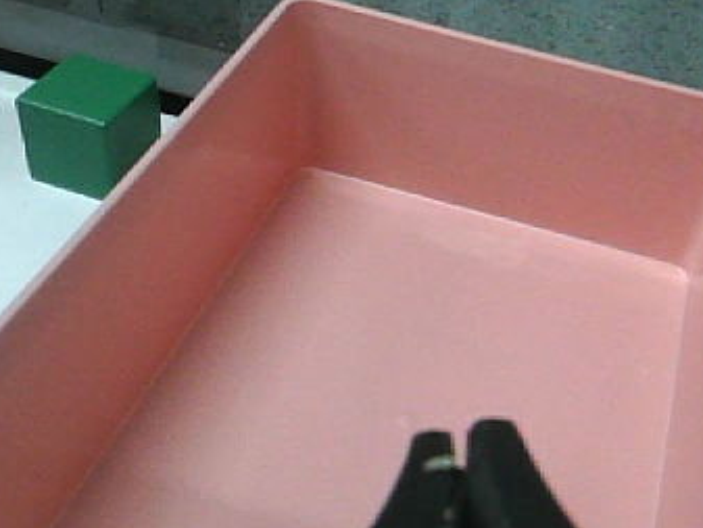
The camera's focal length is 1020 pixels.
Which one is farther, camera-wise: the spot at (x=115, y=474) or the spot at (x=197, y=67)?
the spot at (x=197, y=67)
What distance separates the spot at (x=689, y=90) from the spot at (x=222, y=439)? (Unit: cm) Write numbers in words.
twenty-six centimetres
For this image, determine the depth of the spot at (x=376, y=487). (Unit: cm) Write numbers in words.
forty-one centimetres
